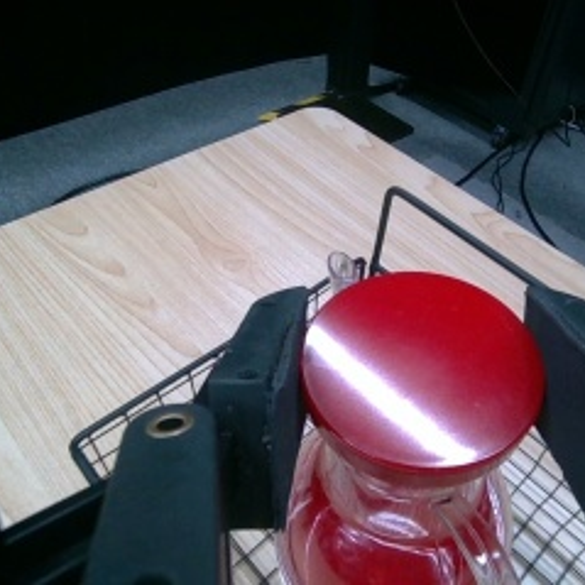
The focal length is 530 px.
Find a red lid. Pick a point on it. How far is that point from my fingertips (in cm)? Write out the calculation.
Where the fingertips would meet: pixel (408, 322), depth ≈ 11.2 cm
Red lid: pixel (422, 365), depth ≈ 8.0 cm
Ahead = object depth - fingertip depth = 8.0 - 11.2 = -3.2 cm
Right of the fingertips ≈ 0.0 cm
Down from the fingertips ≈ 0.5 cm
Straight-line distance = √(ahead² + right² + down²) = √((-3.2)² + 0.0² + 0.5²) = 3.2 cm
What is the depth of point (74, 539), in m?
0.062
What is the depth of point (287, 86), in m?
1.652
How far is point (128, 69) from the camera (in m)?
1.389
